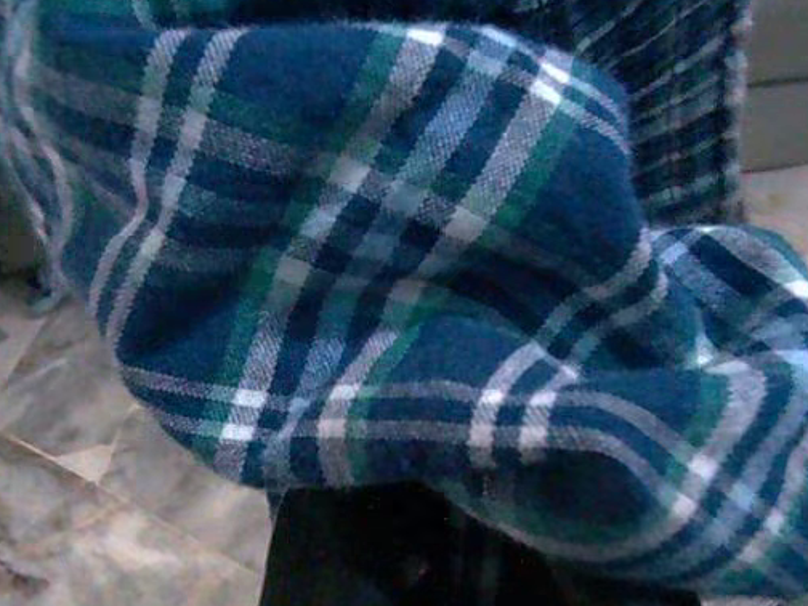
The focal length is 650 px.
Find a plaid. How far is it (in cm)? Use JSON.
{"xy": [345, 207], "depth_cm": 5.8}
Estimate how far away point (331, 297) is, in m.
0.062
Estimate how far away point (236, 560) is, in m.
0.813
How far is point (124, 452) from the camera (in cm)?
95.1
